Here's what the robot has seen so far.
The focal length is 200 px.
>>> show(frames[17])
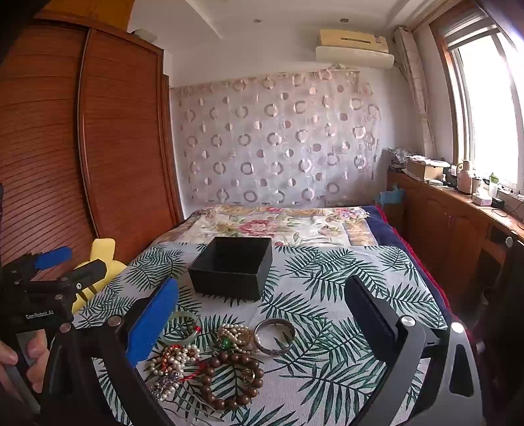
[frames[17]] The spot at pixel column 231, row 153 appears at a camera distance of 2.19 m.
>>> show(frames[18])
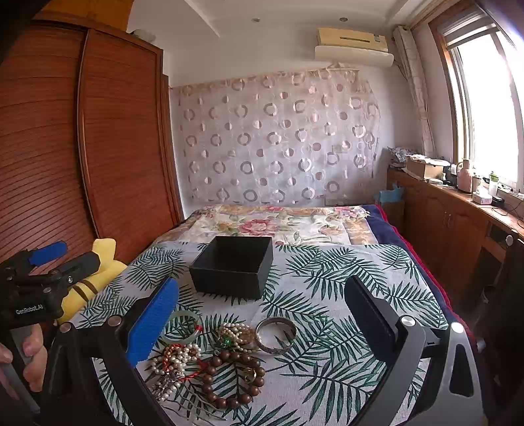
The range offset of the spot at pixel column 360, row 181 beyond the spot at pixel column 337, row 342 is 1.81 m.
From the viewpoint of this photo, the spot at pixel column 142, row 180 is 1.12 m away.
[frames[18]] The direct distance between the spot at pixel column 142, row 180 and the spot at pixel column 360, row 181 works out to 2.04 m.
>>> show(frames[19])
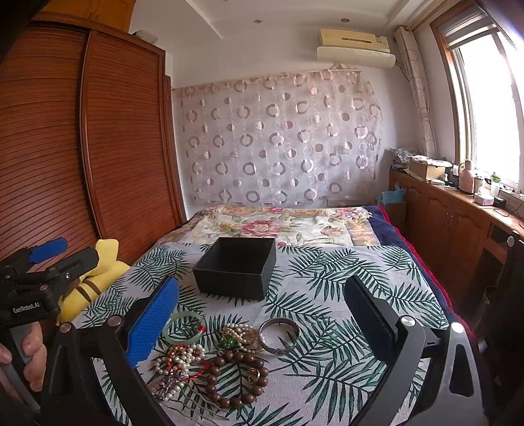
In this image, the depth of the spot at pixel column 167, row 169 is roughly 1.35 m.
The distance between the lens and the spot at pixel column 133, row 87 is 0.89 m.
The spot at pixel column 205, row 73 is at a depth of 1.93 m.
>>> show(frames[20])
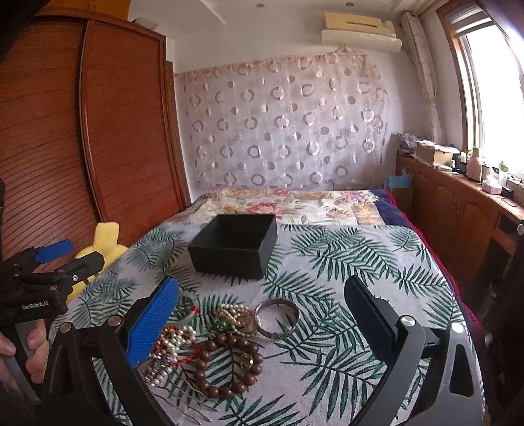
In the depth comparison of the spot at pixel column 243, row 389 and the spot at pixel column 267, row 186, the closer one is the spot at pixel column 243, row 389.
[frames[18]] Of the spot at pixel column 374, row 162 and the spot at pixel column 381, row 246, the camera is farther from the spot at pixel column 374, row 162.
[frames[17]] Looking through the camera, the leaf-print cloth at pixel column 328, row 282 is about 0.34 m away.
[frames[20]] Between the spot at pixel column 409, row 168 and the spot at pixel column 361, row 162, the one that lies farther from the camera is the spot at pixel column 361, row 162.
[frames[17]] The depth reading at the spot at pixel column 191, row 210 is 2.48 m.
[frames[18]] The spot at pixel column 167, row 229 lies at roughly 1.38 m from the camera.
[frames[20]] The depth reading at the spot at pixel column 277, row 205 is 1.37 m.
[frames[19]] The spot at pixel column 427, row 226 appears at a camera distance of 1.23 m.
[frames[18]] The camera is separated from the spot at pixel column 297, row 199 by 2.25 m.
